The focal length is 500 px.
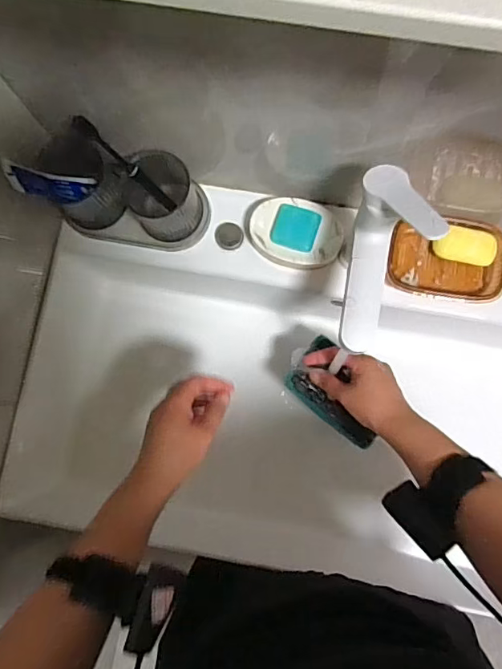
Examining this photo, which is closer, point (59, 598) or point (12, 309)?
point (59, 598)

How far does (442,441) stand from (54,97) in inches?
21.12

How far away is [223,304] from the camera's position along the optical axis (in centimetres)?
76.4

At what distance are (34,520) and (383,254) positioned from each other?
0.568 m

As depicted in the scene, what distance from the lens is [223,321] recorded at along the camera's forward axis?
769 mm

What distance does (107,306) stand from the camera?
2.421 feet

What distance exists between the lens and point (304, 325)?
74.5cm

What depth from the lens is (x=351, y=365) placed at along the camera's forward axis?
0.578 meters

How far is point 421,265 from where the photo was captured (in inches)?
24.83

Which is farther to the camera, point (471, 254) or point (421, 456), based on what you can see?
point (471, 254)

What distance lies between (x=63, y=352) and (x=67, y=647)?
16.18 inches

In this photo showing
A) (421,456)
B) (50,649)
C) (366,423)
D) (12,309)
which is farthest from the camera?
(12,309)

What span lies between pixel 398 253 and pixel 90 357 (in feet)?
1.494

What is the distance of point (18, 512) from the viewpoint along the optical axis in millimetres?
661

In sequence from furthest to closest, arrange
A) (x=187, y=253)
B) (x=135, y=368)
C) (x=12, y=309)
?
(x=135, y=368) → (x=187, y=253) → (x=12, y=309)

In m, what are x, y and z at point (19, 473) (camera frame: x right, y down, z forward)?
(-0.304, 0.184, 0.661)

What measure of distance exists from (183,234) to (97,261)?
0.141 m

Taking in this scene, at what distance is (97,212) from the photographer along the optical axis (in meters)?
0.643

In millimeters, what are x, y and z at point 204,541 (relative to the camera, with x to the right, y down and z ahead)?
(-69, 312, 743)

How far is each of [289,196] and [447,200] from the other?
0.648 feet

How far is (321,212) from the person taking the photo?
2.073 ft

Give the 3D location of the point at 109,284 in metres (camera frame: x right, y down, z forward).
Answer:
(-0.204, -0.072, 0.731)

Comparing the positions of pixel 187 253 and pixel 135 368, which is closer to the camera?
pixel 187 253
